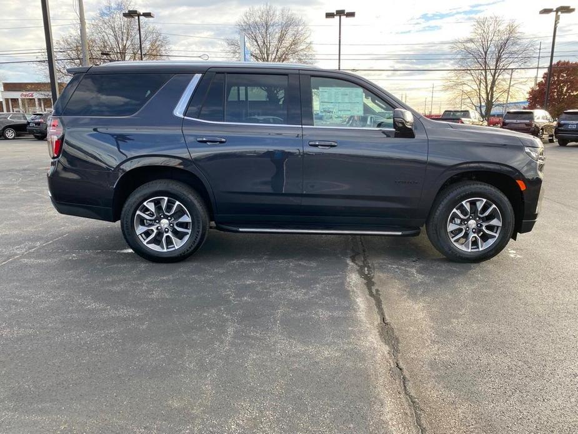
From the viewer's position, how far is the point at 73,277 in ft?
13.6

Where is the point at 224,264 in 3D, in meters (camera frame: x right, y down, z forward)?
(-0.68, 0.50, 4.55)

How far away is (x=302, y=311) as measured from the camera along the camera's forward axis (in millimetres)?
3428

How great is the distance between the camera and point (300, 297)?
370 cm

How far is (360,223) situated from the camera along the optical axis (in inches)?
177

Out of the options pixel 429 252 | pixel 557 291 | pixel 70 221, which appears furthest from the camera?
pixel 70 221

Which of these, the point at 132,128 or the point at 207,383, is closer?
the point at 207,383

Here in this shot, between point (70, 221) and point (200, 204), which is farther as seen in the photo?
point (70, 221)

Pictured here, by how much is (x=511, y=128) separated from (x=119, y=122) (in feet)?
74.2

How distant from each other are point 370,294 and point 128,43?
142 ft

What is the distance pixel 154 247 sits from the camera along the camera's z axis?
14.7 ft

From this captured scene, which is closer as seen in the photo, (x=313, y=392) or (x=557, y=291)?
(x=313, y=392)

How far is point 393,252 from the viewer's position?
16.2 feet

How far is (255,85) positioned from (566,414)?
11.9 feet

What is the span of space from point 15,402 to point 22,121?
94.9ft

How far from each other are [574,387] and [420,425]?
1.03 metres

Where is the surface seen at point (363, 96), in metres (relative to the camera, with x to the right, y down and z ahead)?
(0.74, -1.20, 4.32)

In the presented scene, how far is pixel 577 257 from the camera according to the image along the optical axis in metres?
4.75

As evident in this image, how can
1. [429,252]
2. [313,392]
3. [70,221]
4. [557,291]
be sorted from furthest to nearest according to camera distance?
[70,221] > [429,252] > [557,291] > [313,392]

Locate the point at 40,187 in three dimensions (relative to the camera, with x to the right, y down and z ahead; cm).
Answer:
(-523, -61, 908)

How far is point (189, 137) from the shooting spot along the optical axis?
14.0 ft

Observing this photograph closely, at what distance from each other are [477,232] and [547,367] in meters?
1.98

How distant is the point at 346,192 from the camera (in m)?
4.34
